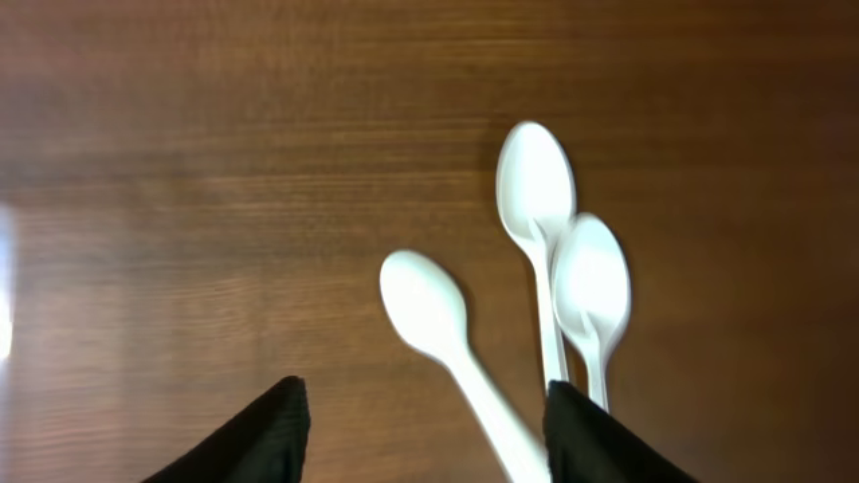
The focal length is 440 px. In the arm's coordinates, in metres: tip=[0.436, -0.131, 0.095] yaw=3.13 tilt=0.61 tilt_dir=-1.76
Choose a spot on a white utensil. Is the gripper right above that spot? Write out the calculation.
White utensil: pixel (422, 297)
Going straight down, the gripper lands at: (396, 354)
Gap right in the image ~ 0.012 m
Gap up in the image ~ 0.026 m
Image right, in the arm's axes = (cos(yaw), sin(yaw)) = (cos(3.13), sin(3.13)) = (-1.000, 0.012)
Image up, in the arm's axes = (-sin(yaw), cos(yaw)) = (-0.012, -1.000)
Move = gap right * image right + gap up * image up = 0.012 * (-1.000, 0.012) + 0.026 * (-0.012, -1.000) = (-0.012, -0.026) m
New position = tip + move = (0.436, -0.131) + (-0.012, -0.026) = (0.424, -0.157) m
Distance to move = sqrt((-0.012)**2 + (-0.026)**2) = 0.029 m
Lined up (within 0.02 m)? 0.029 >= 0.02, so no
